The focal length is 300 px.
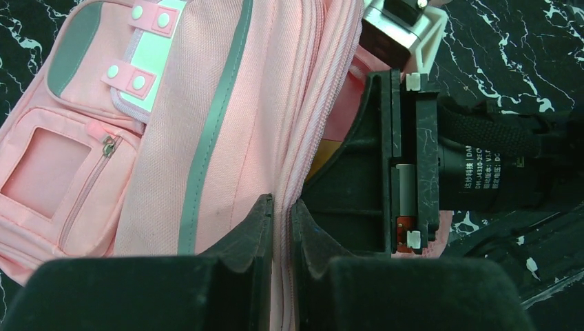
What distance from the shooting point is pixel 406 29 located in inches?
6.66

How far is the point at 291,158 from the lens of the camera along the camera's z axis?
0.133 meters

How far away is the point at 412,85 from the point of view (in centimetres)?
15.0

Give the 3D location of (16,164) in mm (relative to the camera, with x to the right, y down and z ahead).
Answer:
(-250, -4, 272)

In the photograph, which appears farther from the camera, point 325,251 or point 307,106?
point 307,106

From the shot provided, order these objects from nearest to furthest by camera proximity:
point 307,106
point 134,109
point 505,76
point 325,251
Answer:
point 325,251 < point 307,106 < point 134,109 < point 505,76

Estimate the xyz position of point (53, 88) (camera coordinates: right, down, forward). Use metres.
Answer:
(-0.224, -0.077, 0.282)

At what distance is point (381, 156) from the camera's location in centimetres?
15.7

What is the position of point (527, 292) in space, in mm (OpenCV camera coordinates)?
(277, 142, 339)

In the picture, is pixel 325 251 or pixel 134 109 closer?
pixel 325 251

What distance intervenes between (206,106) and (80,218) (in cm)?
17.6

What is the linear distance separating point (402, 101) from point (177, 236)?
0.465 feet

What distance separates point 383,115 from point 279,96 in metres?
0.055

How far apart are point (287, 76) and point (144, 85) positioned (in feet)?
0.609

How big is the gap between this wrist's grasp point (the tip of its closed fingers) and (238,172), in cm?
3.2

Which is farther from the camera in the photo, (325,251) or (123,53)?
(123,53)

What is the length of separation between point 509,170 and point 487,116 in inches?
1.18

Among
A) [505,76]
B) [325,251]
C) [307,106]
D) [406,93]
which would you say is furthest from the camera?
[505,76]

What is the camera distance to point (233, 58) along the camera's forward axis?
0.174 metres

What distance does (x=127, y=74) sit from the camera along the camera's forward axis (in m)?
0.278

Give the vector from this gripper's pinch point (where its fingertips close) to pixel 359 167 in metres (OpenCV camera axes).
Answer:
(0.044, -0.018, 0.018)

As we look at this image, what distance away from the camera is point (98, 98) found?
0.278 m

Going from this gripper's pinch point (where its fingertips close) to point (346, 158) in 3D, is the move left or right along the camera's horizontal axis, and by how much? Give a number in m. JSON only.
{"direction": "right", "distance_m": 0.036}

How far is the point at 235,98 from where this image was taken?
16.9cm

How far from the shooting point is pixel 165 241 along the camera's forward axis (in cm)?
16.4

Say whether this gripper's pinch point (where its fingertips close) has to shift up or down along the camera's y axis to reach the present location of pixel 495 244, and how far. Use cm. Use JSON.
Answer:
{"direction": "down", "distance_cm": 7.3}

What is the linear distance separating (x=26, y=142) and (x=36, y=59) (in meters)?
0.200
